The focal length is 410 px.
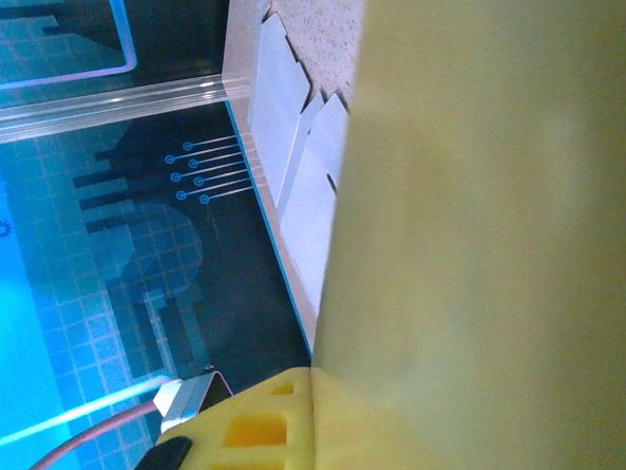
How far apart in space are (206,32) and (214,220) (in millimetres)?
323

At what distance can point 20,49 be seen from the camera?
58.5 cm

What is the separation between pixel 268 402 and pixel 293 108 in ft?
1.297

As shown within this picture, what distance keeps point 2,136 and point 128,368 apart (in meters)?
0.451

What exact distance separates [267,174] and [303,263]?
0.466 feet

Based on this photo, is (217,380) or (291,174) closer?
(217,380)

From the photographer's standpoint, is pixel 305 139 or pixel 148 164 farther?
pixel 148 164

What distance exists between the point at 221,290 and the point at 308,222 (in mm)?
363

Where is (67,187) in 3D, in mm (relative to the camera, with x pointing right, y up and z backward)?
(-434, 84, -725)

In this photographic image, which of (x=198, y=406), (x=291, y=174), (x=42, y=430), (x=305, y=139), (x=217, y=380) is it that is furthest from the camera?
(x=42, y=430)

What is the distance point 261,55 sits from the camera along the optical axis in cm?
48.6

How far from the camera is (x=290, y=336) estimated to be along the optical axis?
0.780m

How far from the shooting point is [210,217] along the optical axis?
0.783 m

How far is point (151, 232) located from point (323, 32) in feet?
1.731

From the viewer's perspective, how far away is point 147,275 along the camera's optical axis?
0.733 m

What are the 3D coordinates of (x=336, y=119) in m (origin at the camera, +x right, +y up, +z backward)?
(0.020, 0.098, -0.352)

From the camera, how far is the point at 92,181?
73.8 centimetres

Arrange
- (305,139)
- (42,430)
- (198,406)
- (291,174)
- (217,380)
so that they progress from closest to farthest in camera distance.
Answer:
(198,406) < (217,380) < (305,139) < (291,174) < (42,430)

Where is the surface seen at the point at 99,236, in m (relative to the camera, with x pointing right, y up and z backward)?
(-0.375, -0.002, -0.724)

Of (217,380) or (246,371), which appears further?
(246,371)

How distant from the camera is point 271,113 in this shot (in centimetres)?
50.1

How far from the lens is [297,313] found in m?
0.753

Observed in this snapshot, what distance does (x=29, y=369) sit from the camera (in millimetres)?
658
